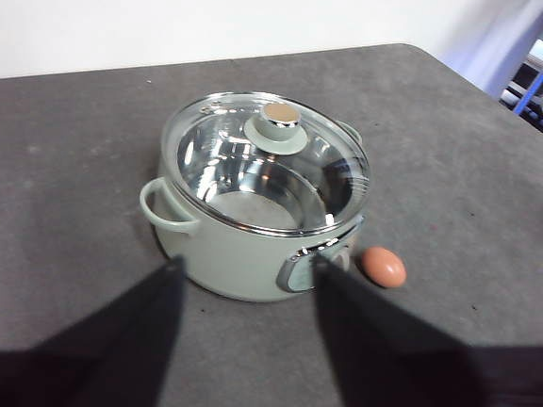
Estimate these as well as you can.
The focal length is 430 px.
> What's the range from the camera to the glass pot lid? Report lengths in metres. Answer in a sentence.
From the lens, the glass pot lid is about 0.583m away.
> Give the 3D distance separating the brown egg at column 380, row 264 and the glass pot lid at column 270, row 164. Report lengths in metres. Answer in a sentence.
A string stretched from the brown egg at column 380, row 264 to the glass pot lid at column 270, row 164 would measure 0.190m.
